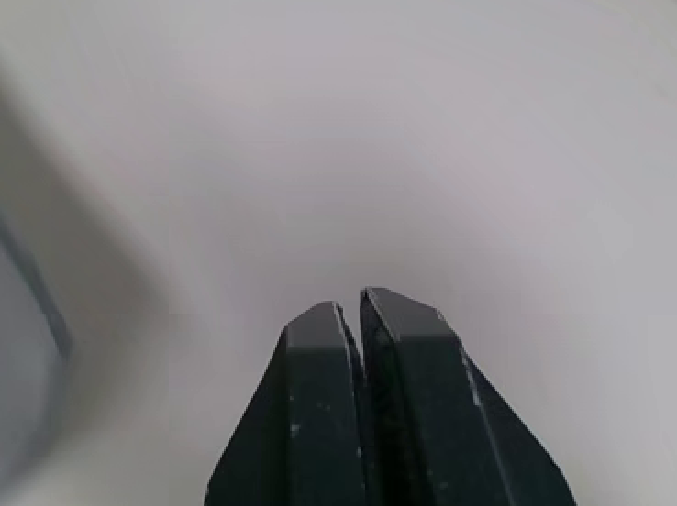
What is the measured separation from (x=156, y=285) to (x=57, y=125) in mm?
49

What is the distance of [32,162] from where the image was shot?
0.534ft

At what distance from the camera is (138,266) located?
15.8 cm

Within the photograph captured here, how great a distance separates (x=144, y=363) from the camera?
0.144 meters

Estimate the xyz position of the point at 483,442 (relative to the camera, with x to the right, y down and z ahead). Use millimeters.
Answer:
(13, 17, 65)

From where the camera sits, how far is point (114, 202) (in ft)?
0.543

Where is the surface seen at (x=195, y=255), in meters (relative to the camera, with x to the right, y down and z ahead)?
(-0.033, 0.001, 0.166)

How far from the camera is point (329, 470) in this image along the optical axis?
62mm

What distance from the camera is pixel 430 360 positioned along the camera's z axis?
0.073m

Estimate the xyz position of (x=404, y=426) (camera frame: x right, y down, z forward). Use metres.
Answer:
(0.006, 0.016, 0.068)

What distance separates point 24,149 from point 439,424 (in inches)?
5.28

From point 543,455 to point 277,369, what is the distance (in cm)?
2.8

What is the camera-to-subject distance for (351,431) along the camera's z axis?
0.218ft

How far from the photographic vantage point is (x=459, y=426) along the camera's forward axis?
0.216 ft

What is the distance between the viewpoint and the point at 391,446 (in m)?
0.069
